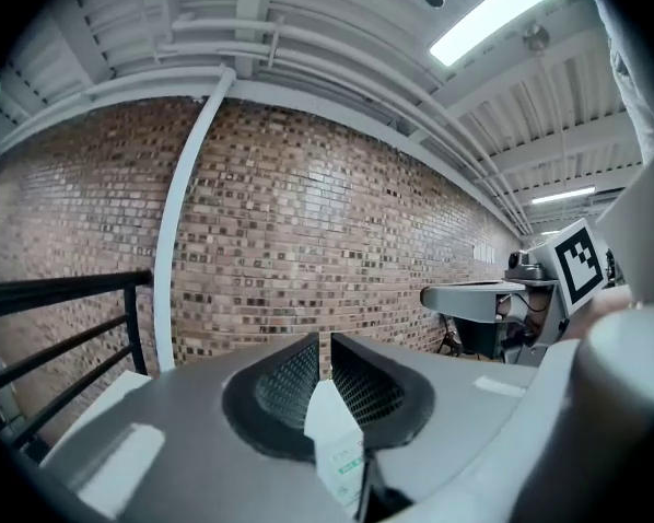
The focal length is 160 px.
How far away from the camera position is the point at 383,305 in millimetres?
1317

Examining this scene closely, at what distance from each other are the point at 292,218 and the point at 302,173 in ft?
1.120

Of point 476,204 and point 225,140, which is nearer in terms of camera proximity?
point 225,140

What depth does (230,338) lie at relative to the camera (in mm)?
886

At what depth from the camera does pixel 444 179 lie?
69.48 inches

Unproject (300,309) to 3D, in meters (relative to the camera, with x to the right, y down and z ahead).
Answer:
(-0.175, 0.313, 1.056)

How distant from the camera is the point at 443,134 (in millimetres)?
1257

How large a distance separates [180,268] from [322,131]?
140.6cm

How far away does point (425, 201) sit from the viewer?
1.571 metres

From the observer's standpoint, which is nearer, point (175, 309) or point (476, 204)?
point (175, 309)

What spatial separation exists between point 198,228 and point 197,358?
2.664 feet

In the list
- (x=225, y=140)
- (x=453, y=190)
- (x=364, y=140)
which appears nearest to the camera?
(x=225, y=140)

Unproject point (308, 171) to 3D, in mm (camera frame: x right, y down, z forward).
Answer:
(-128, -645, 1080)

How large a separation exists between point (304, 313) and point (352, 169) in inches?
45.74

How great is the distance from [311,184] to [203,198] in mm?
709

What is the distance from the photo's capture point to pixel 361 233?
123.9cm

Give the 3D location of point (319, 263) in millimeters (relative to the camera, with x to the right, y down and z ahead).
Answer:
(-48, 11, 1112)

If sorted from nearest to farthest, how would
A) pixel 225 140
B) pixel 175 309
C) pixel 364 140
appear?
pixel 175 309 < pixel 225 140 < pixel 364 140

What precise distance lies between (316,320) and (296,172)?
3.386 ft

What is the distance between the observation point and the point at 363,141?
1.269m

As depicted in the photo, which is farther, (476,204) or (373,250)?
(476,204)

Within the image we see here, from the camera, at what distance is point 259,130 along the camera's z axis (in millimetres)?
934

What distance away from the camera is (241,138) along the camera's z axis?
2.918 ft
